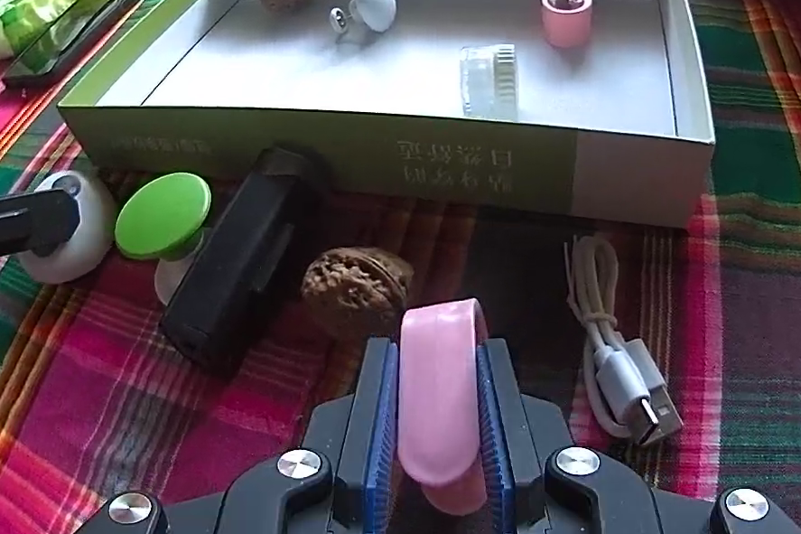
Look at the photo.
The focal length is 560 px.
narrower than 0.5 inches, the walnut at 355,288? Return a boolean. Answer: false
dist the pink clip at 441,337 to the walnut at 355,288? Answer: 2.7 centimeters
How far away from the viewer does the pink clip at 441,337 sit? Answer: 11.7 centimeters
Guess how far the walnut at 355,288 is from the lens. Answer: 13.4 centimeters
